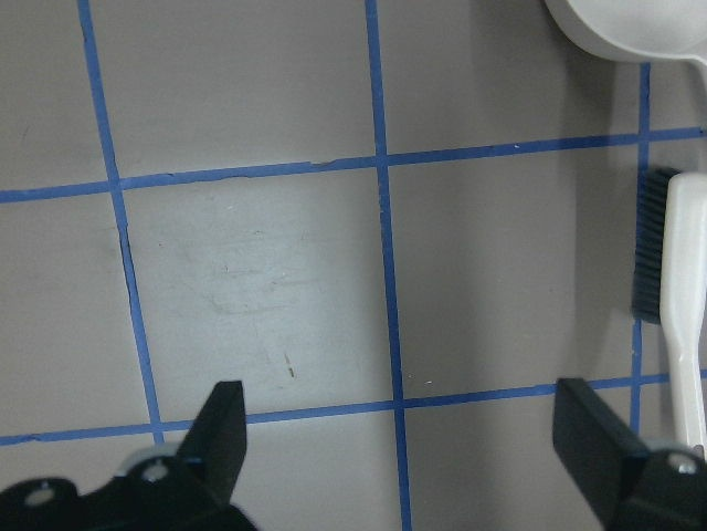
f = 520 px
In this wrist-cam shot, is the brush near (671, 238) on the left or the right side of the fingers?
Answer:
Right
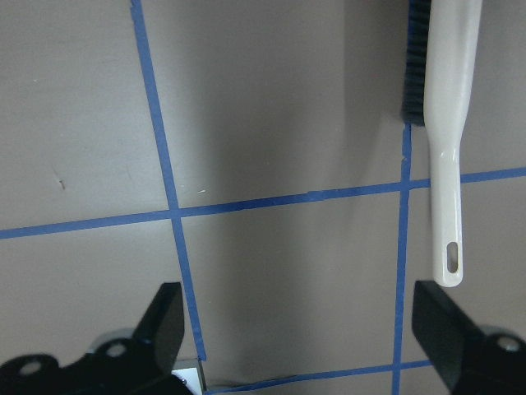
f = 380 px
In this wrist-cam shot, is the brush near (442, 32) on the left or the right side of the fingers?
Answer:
Right
